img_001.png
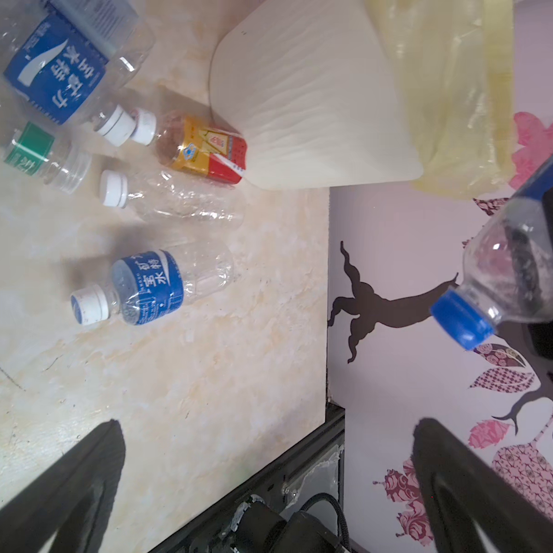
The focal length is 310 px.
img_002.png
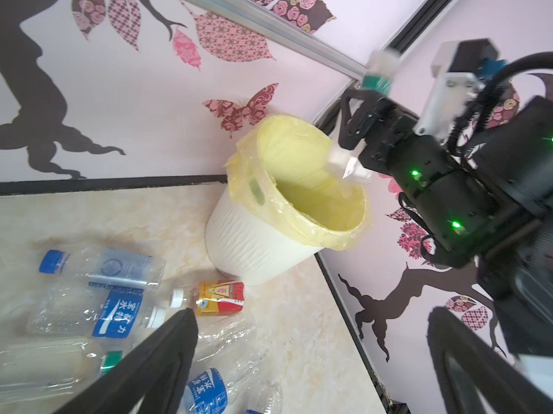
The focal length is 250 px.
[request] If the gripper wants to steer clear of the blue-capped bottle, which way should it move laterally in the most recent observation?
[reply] right
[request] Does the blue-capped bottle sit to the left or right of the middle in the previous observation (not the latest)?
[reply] left
